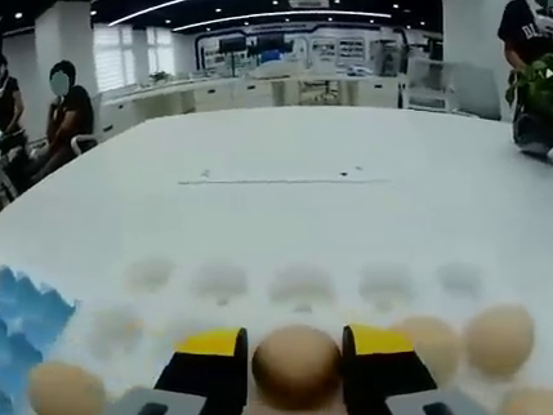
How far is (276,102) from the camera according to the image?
100.80 inches

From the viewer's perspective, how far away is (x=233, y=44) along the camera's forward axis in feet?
16.959

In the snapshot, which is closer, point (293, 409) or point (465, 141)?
point (293, 409)

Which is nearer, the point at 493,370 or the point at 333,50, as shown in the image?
the point at 493,370

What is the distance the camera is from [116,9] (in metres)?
3.653

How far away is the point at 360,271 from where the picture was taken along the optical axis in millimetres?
206

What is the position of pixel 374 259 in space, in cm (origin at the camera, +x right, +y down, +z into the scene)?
(8.2, 4.4, 21.5)

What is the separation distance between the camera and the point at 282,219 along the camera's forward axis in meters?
0.281

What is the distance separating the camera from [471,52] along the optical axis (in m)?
2.210

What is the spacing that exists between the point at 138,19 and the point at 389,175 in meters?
7.102

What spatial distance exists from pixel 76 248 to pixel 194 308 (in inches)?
8.33

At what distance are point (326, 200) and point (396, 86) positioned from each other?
2.480 metres

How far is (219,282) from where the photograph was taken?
0.569 feet

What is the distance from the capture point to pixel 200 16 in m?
5.330

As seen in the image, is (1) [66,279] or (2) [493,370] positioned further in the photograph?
(1) [66,279]

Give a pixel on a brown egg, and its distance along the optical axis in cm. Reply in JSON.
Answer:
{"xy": [297, 365], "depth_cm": 9.5}

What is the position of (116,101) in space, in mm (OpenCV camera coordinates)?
(-1946, -1256, 2697)

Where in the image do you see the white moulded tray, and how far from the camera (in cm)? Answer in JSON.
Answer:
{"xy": [303, 282], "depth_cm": 17.1}

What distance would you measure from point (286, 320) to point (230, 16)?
7057 millimetres
